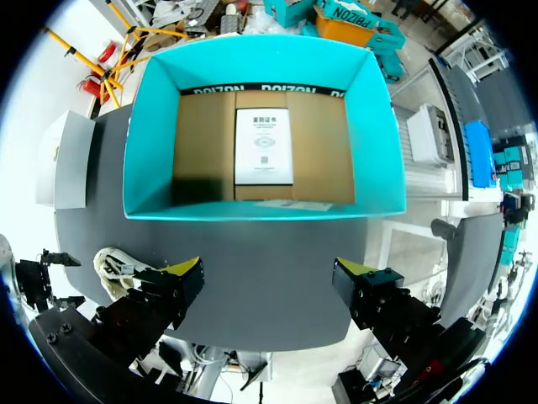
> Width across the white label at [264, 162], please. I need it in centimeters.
Maybe 11.2 cm.
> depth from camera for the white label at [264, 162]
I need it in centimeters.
34.7 cm, roughly.
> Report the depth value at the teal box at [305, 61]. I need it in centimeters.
Approximately 24.6 cm.
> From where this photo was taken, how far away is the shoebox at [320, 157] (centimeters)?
Estimated at 34.5 cm.
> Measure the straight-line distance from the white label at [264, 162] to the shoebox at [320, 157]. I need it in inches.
Looks like 4.5 in.
